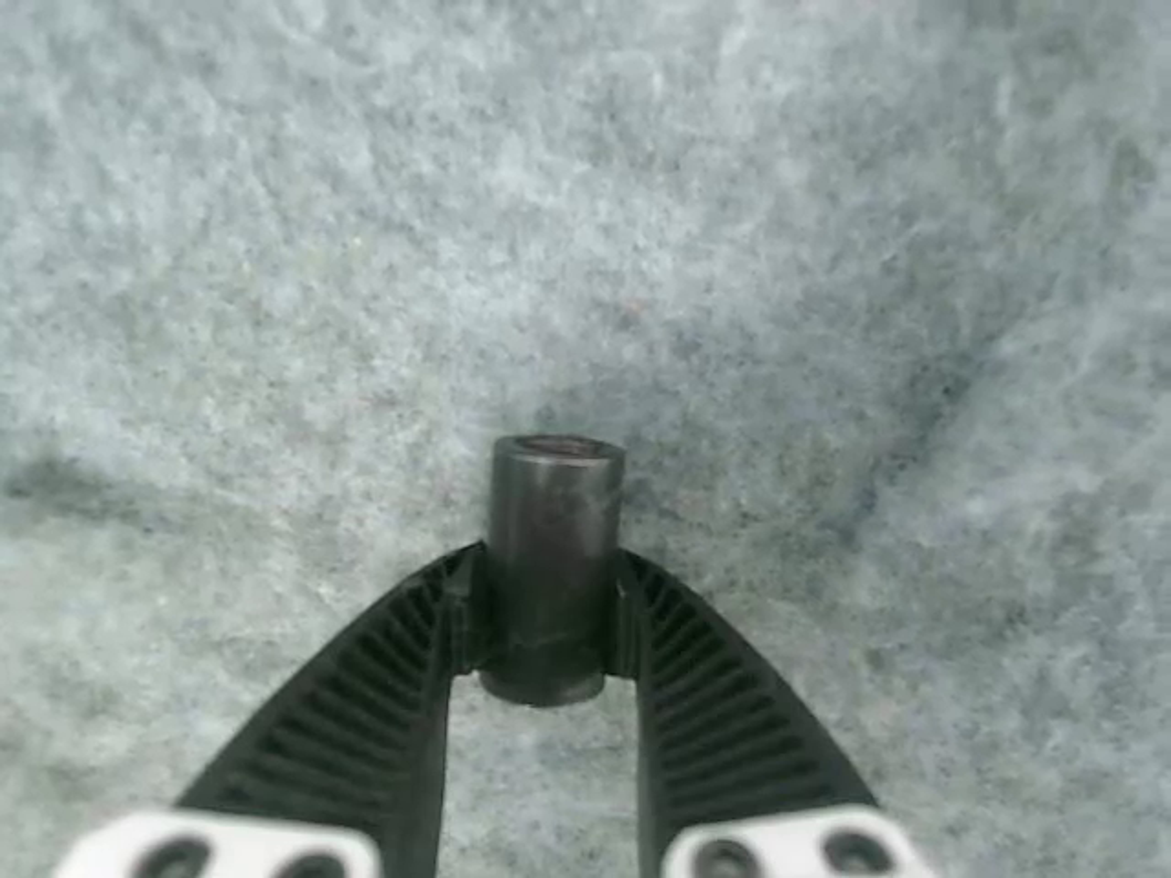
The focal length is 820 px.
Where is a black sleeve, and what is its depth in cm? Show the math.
Position in the image: (558, 483)
Edge pixels: (489, 566), (613, 575)
Apparent span = √((613 − 489)² + (575 − 566)²) = 124 px
True span ≈ 1.7 cm
Distance from the camera = focal length × true span ÷ apparent span = 820 × 1.7 ÷ 124 = 11.2 cm
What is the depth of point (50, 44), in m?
0.113
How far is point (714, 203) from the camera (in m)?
0.119
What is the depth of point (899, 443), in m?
0.125
